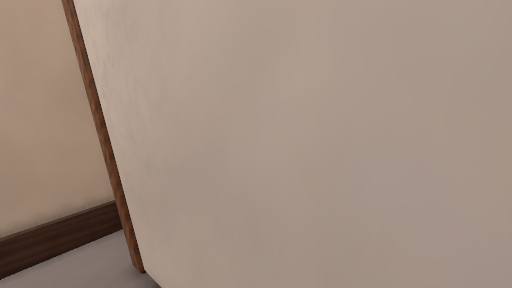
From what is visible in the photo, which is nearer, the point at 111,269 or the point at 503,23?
the point at 503,23

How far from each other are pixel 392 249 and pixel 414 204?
0.03 m

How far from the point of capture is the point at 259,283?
204 mm

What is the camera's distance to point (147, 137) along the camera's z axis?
32.1cm

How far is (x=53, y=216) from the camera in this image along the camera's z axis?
77.1cm

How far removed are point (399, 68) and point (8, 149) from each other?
0.98 meters

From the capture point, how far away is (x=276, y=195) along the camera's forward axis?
0.17 m

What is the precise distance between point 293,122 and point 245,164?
0.06 m

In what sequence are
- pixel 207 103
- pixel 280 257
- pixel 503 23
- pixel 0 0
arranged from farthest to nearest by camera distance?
pixel 0 0
pixel 207 103
pixel 280 257
pixel 503 23

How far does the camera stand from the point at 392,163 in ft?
0.35

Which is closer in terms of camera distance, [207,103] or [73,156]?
[207,103]

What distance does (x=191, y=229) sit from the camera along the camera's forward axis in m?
0.28

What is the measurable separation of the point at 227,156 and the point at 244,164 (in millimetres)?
21

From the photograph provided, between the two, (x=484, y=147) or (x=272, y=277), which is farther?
(x=272, y=277)

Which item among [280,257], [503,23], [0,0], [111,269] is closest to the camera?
[503,23]

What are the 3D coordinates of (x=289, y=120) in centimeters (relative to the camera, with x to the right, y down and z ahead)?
(1.9, -1.4, 14.3)

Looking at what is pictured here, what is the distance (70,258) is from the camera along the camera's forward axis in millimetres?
709

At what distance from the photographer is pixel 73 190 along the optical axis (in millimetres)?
807

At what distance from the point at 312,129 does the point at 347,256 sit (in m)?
0.07

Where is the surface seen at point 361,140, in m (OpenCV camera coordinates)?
(0.049, -0.002, 0.115)

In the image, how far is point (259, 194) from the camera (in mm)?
178

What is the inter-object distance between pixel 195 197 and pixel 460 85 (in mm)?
230

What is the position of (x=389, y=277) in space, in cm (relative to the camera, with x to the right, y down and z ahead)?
(6.4, 6.4, 11.9)
